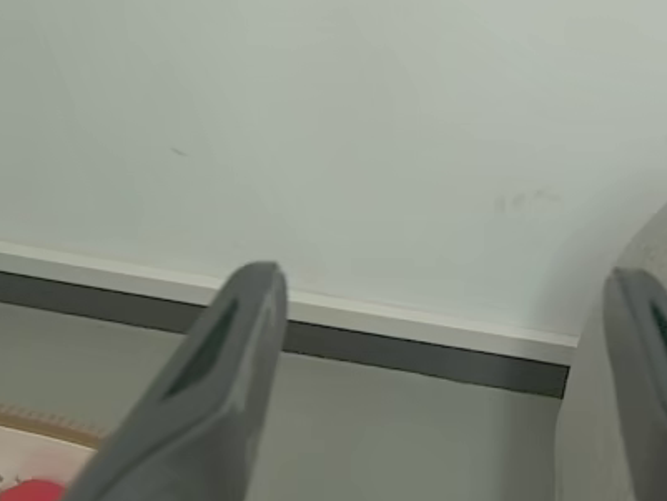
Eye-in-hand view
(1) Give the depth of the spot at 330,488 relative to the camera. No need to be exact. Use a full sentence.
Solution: The distance between the lens and the spot at 330,488 is 0.68 metres.
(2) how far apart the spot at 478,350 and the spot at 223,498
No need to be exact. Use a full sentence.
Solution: The direct distance between the spot at 478,350 and the spot at 223,498 works out to 0.67 metres.
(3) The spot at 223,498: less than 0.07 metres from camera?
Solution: Nope
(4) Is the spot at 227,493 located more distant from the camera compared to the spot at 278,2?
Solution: Nope
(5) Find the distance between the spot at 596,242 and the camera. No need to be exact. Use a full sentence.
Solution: The estimated depth of the spot at 596,242 from the camera is 0.67 metres.
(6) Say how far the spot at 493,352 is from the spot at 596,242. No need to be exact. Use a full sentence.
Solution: The distance separating the spot at 493,352 and the spot at 596,242 is roughly 0.15 metres.
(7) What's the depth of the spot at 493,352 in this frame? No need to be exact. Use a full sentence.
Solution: The camera sees the spot at 493,352 at a depth of 0.74 metres.
